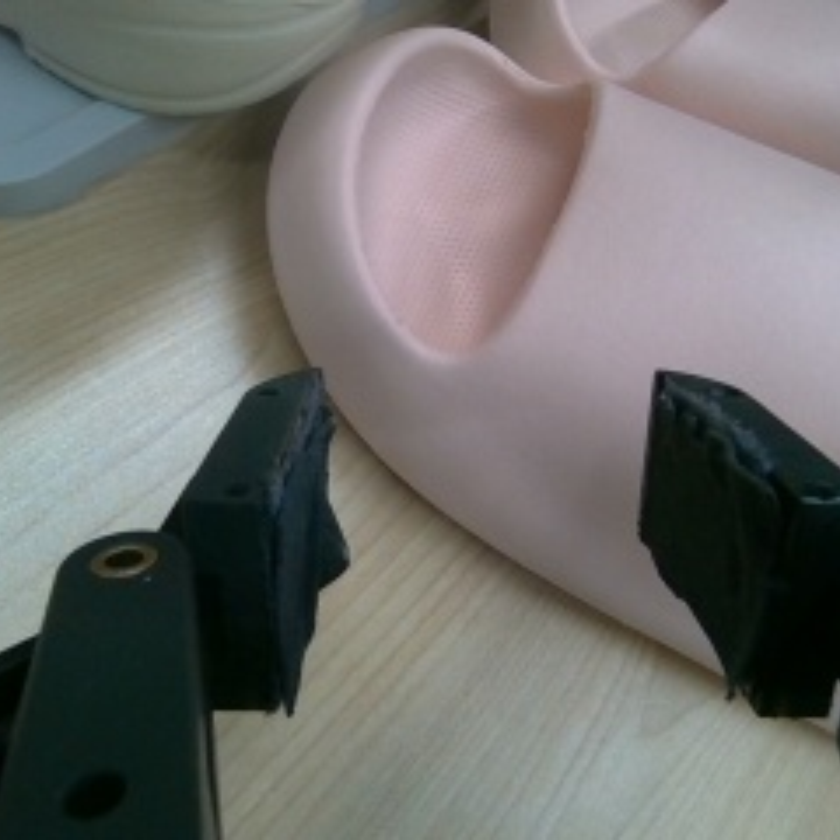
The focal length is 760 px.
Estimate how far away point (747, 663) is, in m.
0.078
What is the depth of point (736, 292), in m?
0.141
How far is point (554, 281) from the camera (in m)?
0.145
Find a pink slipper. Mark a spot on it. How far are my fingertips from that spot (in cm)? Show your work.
Where the fingertips would meet: at (482, 463), depth ~ 11.2 cm
Pink slipper: at (477, 302), depth ~ 16.9 cm
Ahead = object depth - fingertip depth = 16.9 - 11.2 = 5.7 cm
Right of the fingertips ~ 0.4 cm
Down from the fingertips ~ -3.2 cm
Straight-line distance = sqrt(ahead**2 + right**2 + down**2) = sqrt(5.7**2 + 0.4**2 + (-3.2)**2) = 6.5 cm
